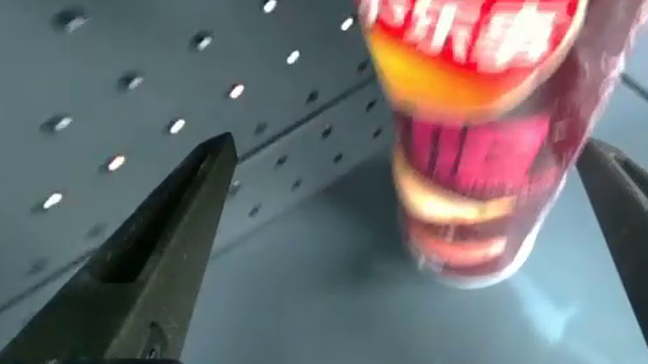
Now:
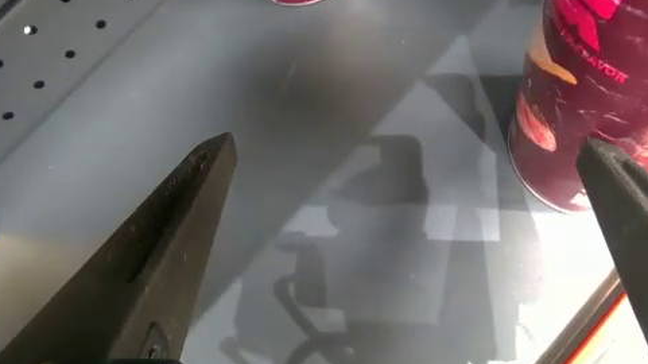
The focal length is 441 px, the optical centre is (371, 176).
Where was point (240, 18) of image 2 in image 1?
[378, 285]
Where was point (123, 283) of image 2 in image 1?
on the gripper
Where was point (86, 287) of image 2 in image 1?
on the gripper
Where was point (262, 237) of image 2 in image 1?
out of view
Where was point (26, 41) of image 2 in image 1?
hidden
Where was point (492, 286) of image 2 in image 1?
out of view
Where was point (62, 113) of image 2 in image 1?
hidden
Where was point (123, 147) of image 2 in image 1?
out of view
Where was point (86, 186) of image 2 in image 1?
out of view
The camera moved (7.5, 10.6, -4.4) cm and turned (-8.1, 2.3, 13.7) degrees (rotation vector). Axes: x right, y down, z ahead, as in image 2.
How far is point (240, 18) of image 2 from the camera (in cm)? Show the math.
Match in image 1: (378, 285)
Lens distortion: small
With the camera's turn undone = (378, 285) rotated by (8.1, -2.3, -13.7) degrees = (378, 219)
Disparity in y = 219 - 18 = 201 px
Pixels from centre = 219 - 176 = 43 px
Depth = (focal length * move down - pixels from centre * move ahead) / disparity = (441 * 10.6 - 43 * (-4.4)) / 201 = (4674.6 - (-189.2)) / 201 = 4863.8 / 201 = 24.2 cm
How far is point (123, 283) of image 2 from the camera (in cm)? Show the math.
Match in image 1: it moves with the camera, so can't triangulate
Depth ~ 7.6 cm
